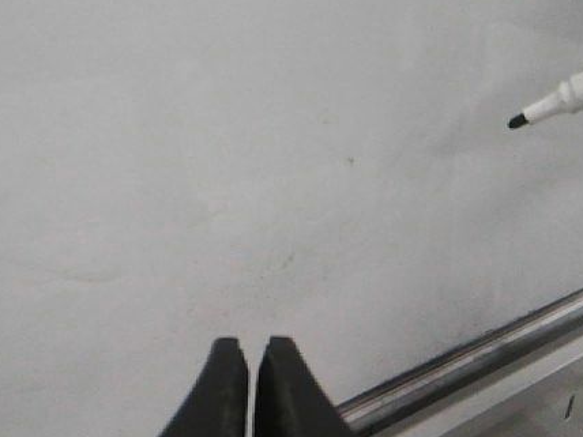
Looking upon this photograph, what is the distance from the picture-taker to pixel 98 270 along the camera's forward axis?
0.23 meters

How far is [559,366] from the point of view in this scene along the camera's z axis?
43.9 centimetres

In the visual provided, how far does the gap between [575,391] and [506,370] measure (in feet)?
0.31

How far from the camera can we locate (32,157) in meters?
0.20

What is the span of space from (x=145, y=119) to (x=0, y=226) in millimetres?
55

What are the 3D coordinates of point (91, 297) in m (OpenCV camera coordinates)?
(-0.068, 0.027, 0.228)

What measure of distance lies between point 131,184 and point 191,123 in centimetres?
2.8

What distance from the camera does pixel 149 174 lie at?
0.725 feet

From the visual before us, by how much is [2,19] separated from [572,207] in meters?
0.31

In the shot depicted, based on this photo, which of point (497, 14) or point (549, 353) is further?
point (549, 353)

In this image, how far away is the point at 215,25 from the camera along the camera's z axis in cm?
21.3

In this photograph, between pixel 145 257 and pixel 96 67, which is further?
pixel 145 257

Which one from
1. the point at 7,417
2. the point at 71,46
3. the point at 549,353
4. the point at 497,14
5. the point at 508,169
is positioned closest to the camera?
the point at 71,46

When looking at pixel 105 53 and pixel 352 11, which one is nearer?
pixel 105 53

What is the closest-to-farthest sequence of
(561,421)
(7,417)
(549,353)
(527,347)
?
(7,417) < (527,347) < (549,353) < (561,421)

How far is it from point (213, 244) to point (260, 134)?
4.5 centimetres

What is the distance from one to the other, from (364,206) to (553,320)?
18.8 cm

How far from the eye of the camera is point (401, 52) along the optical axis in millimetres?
261

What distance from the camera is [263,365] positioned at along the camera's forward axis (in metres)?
0.10

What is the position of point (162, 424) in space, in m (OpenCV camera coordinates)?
(-0.052, 0.082, 0.271)

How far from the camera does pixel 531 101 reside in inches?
12.52

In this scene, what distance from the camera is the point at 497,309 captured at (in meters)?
0.38

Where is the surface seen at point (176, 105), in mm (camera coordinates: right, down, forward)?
(-38, -37, 216)
